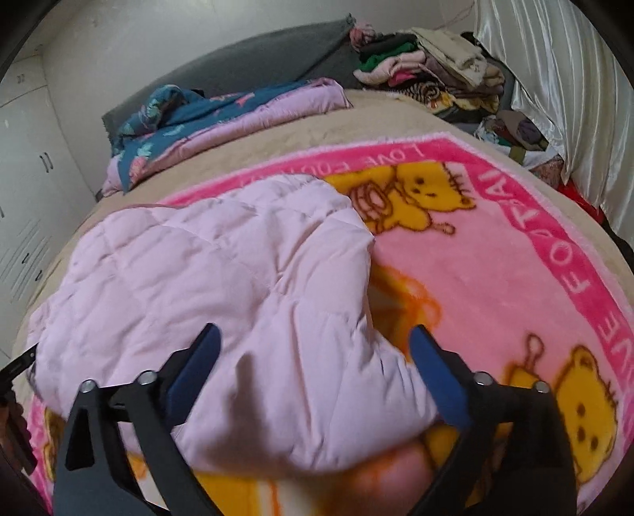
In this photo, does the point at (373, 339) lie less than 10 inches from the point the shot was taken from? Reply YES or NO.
YES
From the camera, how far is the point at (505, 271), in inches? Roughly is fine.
8 inches
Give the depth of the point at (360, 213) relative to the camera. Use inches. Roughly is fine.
13 inches
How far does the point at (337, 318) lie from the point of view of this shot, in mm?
114 millimetres
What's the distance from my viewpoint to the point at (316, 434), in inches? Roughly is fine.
4 inches
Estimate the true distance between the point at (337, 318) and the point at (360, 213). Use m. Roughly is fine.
0.23 metres
